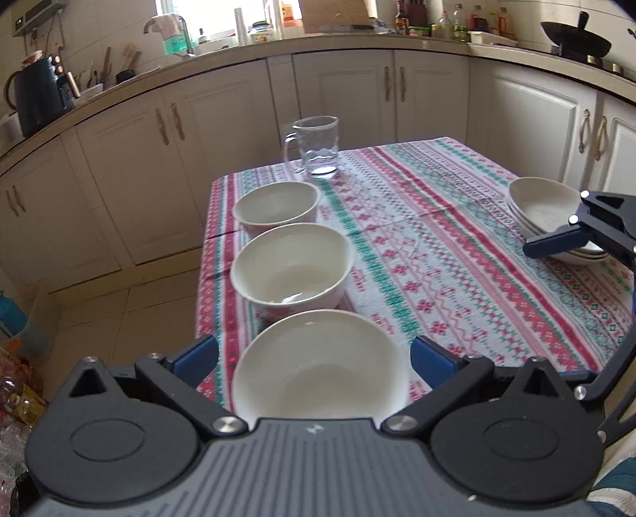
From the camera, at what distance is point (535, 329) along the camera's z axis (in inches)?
8.70

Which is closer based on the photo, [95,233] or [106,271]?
[95,233]

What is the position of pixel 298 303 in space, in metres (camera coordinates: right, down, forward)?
(-0.012, 0.027, 0.224)

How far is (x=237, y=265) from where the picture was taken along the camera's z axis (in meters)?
0.273

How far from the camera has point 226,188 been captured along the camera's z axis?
532 millimetres

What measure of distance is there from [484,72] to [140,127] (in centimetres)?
133.5

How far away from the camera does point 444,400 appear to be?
6.7 centimetres

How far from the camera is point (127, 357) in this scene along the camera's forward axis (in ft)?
3.042

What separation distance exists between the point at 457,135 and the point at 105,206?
1.544 m

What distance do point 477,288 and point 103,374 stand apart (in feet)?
1.024

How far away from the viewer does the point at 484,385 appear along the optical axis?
0.080 metres

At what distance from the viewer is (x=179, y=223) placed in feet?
3.634

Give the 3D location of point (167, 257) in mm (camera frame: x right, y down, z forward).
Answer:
(-646, -45, 1187)

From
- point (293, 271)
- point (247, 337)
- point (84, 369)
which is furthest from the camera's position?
point (293, 271)

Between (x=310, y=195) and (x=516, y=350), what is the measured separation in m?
0.297

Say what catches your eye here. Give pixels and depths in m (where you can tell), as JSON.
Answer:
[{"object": "patterned tablecloth", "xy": [437, 259], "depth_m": 0.317}, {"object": "glass mug", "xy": [316, 145]}]

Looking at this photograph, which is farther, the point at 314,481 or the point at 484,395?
the point at 484,395

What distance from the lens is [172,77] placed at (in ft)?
2.417
